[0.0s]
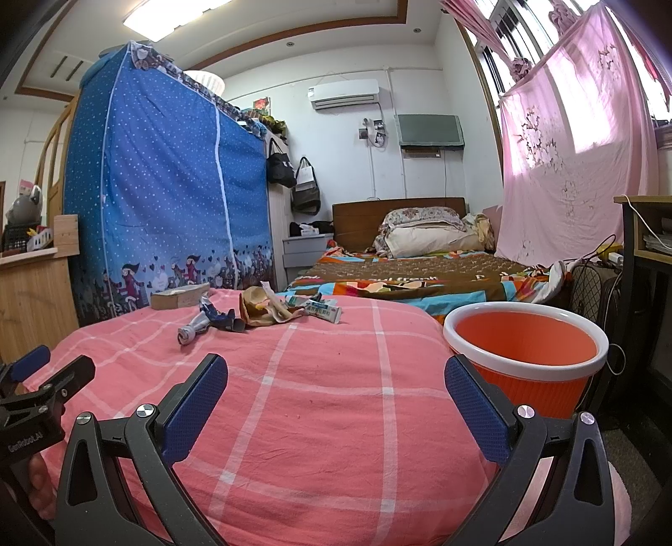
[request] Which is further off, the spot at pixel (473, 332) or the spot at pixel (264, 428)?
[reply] The spot at pixel (473, 332)
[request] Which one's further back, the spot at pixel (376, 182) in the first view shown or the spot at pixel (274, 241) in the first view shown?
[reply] The spot at pixel (376, 182) in the first view shown
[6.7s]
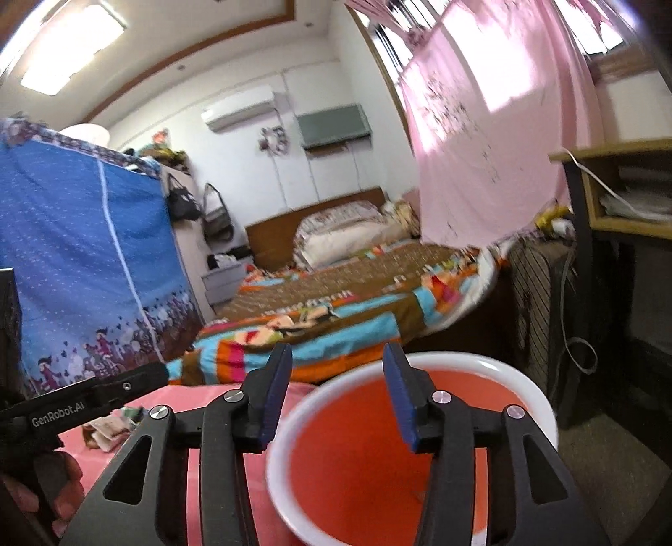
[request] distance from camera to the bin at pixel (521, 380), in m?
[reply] 0.20 metres
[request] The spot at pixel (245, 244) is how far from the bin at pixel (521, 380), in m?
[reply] 2.60 metres
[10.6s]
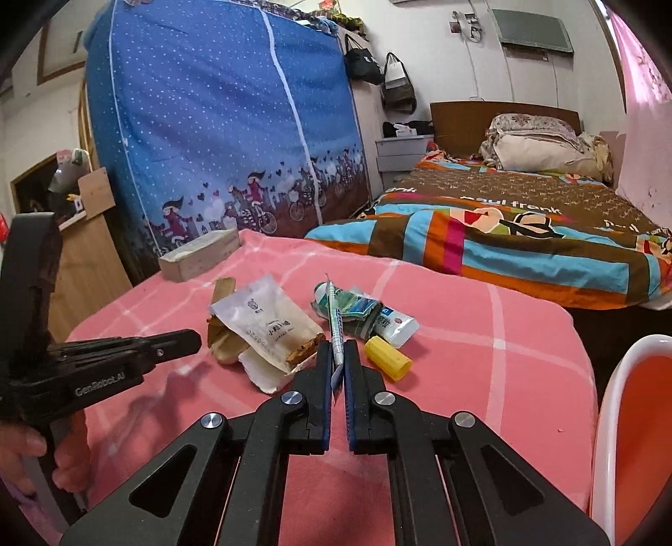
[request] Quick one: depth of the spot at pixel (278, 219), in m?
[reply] 1.04 metres
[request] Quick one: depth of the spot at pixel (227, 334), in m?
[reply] 0.16 metres
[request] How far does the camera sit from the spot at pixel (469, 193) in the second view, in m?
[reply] 1.15 metres
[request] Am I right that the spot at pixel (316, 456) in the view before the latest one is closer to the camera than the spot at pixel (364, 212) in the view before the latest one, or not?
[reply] Yes
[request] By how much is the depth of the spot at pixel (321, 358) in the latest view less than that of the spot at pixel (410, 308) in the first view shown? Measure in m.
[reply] 0.33 metres
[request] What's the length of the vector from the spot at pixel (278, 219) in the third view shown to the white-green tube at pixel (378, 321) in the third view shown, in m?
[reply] 0.96 metres
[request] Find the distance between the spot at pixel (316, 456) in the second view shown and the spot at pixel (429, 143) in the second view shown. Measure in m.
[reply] 1.63 metres
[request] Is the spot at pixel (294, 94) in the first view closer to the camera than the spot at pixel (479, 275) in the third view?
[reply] No
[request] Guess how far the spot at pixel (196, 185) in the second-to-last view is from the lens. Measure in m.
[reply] 2.36 metres
